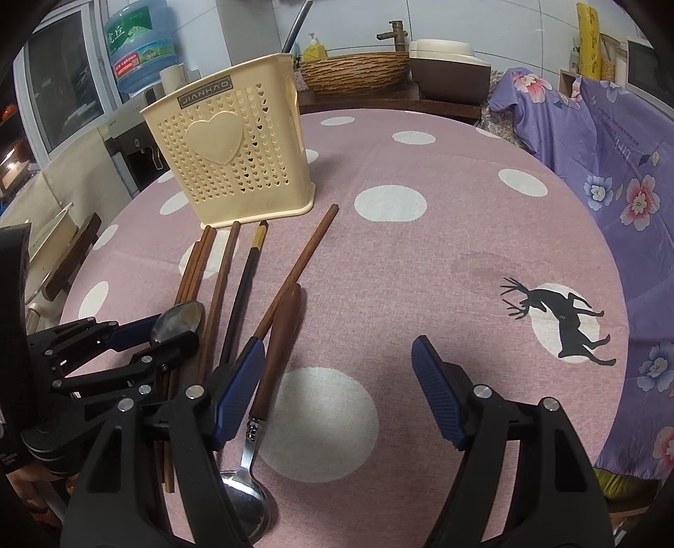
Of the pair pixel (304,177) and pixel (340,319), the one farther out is pixel (304,177).
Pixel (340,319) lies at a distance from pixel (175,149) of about 21 centimetres.
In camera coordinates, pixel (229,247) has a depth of 23 centimetres.
